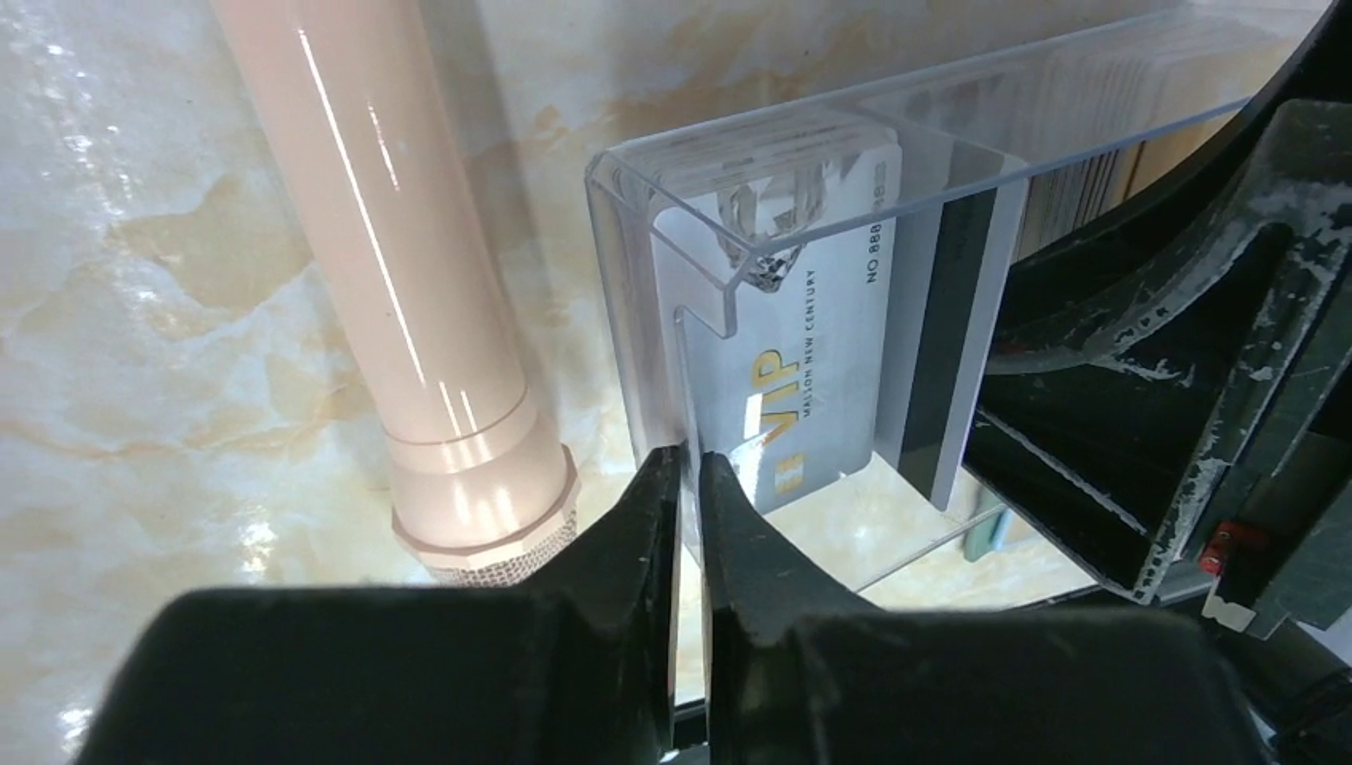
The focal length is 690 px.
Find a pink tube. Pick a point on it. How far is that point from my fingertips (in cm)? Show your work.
Where the fingertips would meet: pixel (687, 472), depth ≈ 14.9 cm
Pink tube: pixel (330, 54), depth ≈ 11.9 cm
Ahead = object depth - fingertip depth = 11.9 - 14.9 = -3.0 cm
Right of the fingertips ≈ -6.2 cm
Down from the fingertips ≈ -7.7 cm
Straight-line distance = sqrt(ahead^2 + right^2 + down^2) = sqrt((-3.0)^2 + (-6.2)^2 + (-7.7)^2) = 10.3 cm
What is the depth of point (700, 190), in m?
0.123
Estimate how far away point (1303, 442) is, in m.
0.102
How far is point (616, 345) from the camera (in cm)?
18.9
